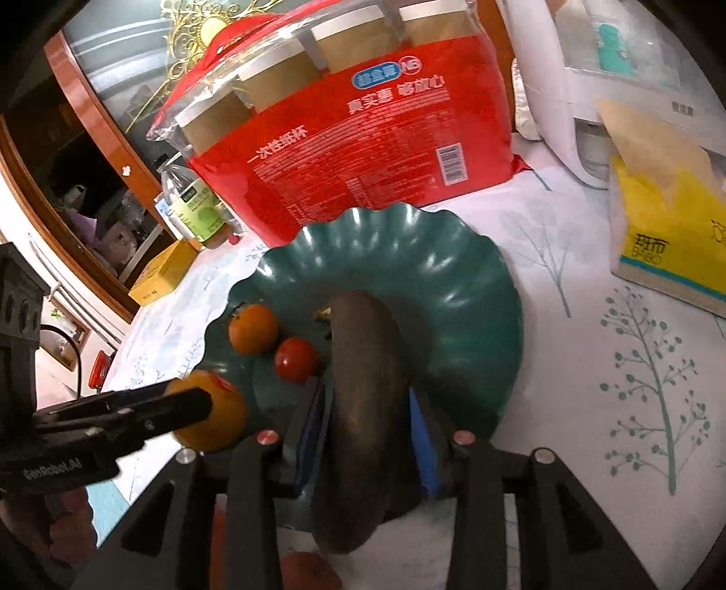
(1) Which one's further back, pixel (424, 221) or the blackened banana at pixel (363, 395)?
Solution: pixel (424, 221)
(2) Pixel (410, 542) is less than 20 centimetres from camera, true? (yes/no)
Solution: yes
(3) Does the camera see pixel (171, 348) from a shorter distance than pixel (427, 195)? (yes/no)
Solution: no
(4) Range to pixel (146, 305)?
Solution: roughly 46.8 centimetres
